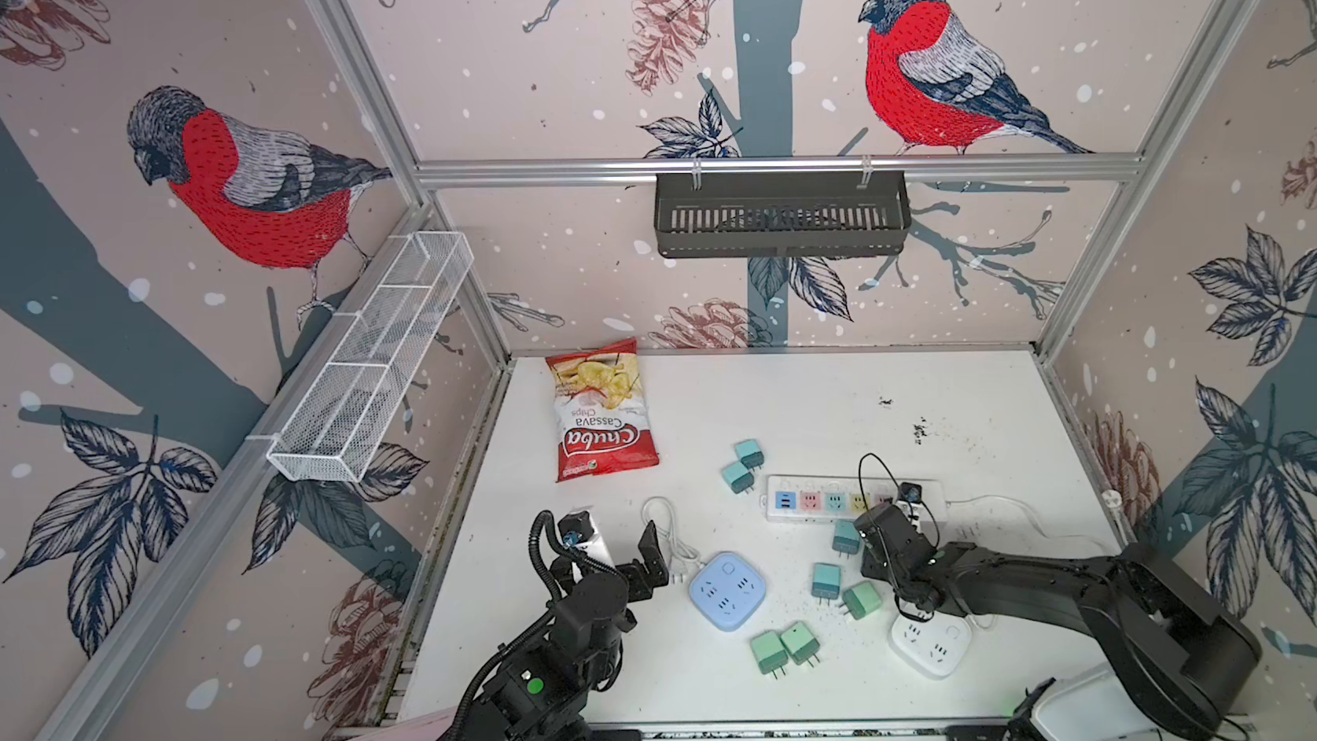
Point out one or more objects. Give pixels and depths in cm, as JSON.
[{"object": "green plug adapter", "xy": [767, 646], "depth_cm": 83.5}, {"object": "red white cassava chips bag", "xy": [603, 425], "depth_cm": 106.3}, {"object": "green plug adapter", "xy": [802, 646], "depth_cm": 82.0}]
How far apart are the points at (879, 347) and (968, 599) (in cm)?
73.1
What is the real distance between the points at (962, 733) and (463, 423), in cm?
102.4
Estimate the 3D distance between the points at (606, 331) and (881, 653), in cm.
82.5
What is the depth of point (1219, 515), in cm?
80.4
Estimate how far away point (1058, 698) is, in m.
0.614
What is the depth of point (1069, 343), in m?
1.196
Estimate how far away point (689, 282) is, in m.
1.155
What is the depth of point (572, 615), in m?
0.569
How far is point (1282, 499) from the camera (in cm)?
70.1
